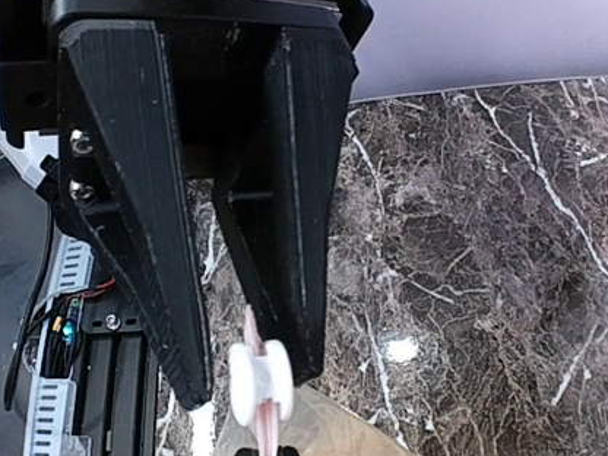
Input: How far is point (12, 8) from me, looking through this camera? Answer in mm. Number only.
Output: 95
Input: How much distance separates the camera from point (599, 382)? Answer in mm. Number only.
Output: 350
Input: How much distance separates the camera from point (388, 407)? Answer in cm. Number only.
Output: 36.9
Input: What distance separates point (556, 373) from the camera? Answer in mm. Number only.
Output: 362
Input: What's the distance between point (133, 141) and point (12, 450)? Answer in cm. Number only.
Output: 42.1
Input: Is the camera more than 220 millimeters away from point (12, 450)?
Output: yep
